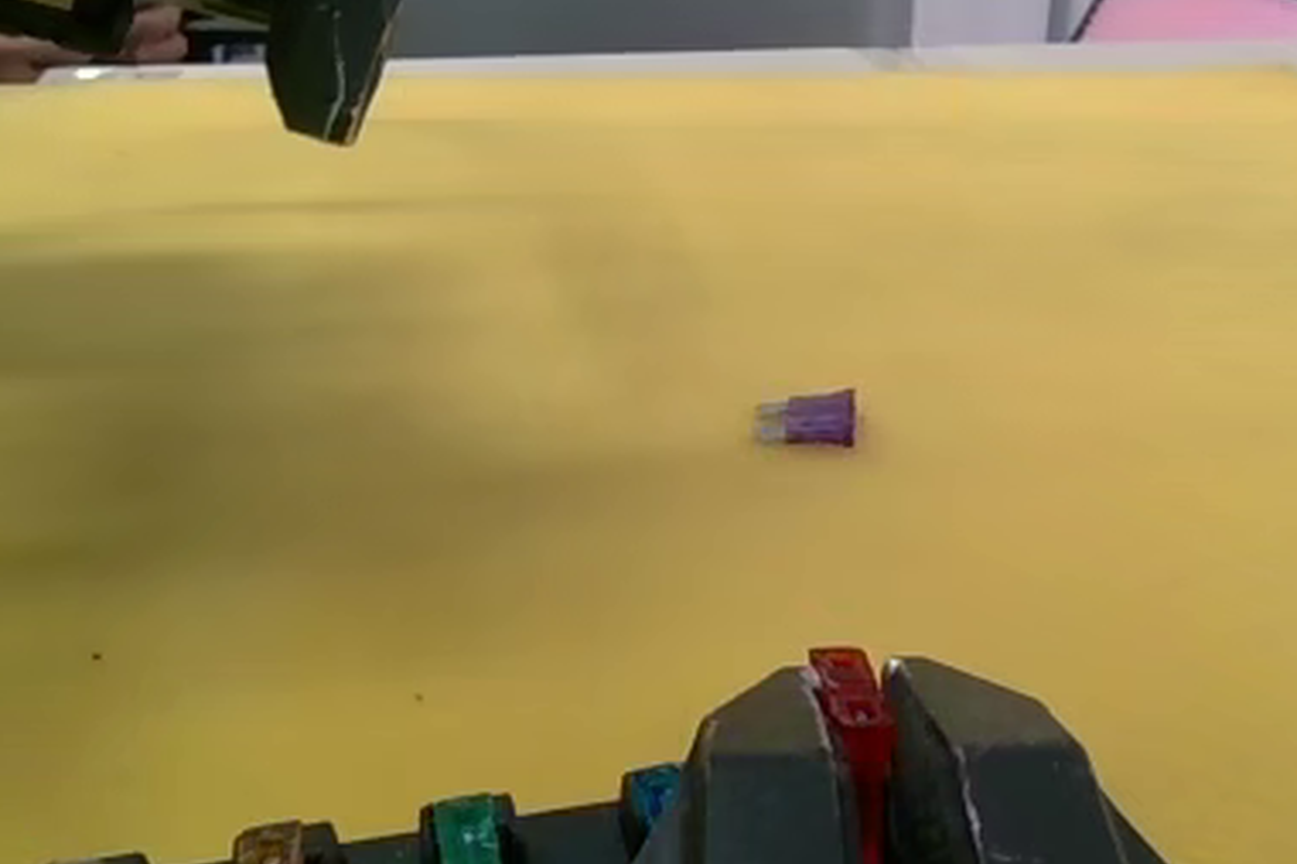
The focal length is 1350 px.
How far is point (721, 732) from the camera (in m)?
0.093
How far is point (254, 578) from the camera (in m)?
0.188
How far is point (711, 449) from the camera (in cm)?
22.6
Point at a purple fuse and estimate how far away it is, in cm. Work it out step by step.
Location: (814, 418)
Edge pixels: (756, 418), (854, 418)
Apparent size = 854 - 756 = 98 px
True size: about 1.8 cm
Distance = focal length * true size / apparent size = 1350 * 1.8 / 98 = 24.8 cm
